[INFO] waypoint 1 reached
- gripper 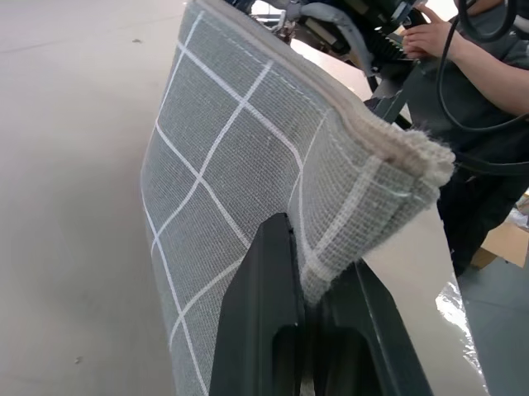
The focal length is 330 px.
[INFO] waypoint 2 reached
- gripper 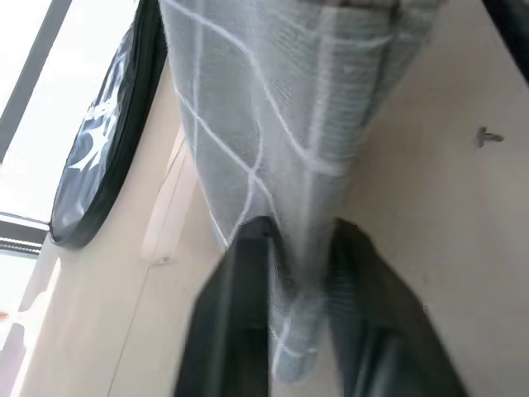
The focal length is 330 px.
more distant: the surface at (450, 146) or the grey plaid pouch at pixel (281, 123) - the surface at (450, 146)
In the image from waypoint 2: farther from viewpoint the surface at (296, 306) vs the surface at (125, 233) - the surface at (125, 233)
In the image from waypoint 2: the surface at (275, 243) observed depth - 8.5 cm
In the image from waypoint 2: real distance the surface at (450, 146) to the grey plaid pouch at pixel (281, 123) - 6.4 cm
